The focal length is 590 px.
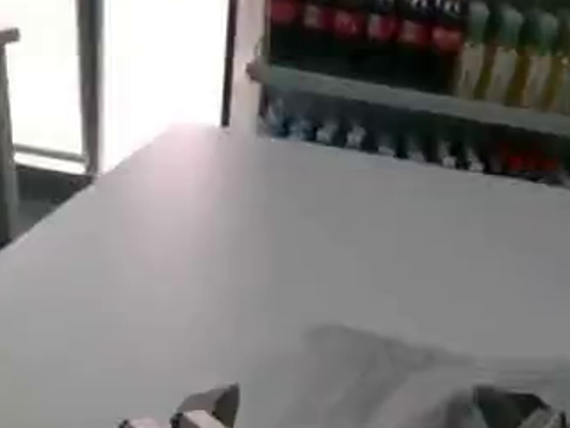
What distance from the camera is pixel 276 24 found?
1.324 metres

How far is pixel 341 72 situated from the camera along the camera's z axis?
1330 millimetres

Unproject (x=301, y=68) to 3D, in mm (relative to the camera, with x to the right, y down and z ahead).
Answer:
(41, -320, 1332)

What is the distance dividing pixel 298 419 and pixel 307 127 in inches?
49.53

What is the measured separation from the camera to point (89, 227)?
40.4 cm

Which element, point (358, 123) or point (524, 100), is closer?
point (524, 100)

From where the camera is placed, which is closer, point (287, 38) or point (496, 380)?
point (496, 380)

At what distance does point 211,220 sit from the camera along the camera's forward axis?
1.433 ft

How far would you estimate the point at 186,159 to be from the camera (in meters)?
0.543

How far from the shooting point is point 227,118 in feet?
4.247

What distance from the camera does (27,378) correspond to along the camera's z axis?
265 millimetres

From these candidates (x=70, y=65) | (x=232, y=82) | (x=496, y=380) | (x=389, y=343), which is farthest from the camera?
(x=70, y=65)

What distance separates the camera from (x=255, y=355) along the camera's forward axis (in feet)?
0.972

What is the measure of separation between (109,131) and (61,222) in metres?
1.857

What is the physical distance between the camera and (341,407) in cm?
26.7

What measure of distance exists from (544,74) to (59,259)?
3.891 ft

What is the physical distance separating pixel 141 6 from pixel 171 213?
1743mm

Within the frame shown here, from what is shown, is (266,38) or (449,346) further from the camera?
(266,38)

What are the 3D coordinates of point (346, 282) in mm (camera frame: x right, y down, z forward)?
(40, 44, 372)

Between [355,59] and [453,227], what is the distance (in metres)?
0.933

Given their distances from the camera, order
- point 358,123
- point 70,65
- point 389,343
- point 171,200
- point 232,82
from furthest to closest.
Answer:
point 70,65 → point 358,123 → point 232,82 → point 171,200 → point 389,343

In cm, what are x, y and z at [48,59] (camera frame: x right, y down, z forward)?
(-81.3, -53.0, 213.7)

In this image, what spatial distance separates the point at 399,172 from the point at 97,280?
33.5 centimetres
